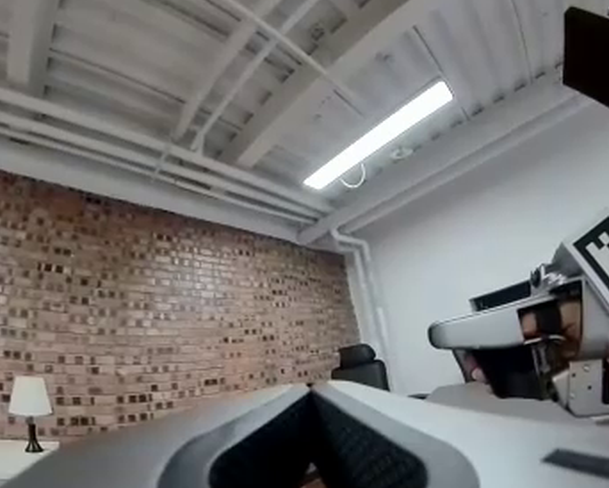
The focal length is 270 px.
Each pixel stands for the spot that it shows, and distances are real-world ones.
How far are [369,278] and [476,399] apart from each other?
1.848m

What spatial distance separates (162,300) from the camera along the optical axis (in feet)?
5.570

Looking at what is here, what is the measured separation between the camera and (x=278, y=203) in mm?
2444

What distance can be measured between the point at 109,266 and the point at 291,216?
1.698 metres

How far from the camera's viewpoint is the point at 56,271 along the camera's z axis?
1248 mm

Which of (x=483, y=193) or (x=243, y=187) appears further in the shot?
(x=483, y=193)

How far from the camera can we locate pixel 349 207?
2620 millimetres

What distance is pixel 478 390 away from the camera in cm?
125.8

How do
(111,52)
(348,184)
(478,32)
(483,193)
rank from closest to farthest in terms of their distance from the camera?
(111,52), (478,32), (483,193), (348,184)

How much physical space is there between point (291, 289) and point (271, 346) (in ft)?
2.048

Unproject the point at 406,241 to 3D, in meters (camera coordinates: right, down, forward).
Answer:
(1.125, -0.032, 2.854)

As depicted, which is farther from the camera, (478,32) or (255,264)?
(255,264)

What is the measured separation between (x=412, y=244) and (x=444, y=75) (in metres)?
1.681

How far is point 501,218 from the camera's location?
7.311 ft

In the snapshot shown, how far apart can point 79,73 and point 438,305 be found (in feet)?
11.564

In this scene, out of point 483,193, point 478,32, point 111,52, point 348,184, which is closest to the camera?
point 111,52

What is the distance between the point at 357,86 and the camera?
1827 mm

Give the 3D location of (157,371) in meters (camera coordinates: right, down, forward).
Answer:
(-0.938, 0.818, 1.483)

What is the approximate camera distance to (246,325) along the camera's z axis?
210.7 cm

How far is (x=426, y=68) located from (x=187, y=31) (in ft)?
5.400

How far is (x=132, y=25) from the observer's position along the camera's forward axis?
1.117 m

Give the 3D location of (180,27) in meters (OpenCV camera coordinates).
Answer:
(-0.702, -1.259, 1.218)

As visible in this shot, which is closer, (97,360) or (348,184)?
(97,360)
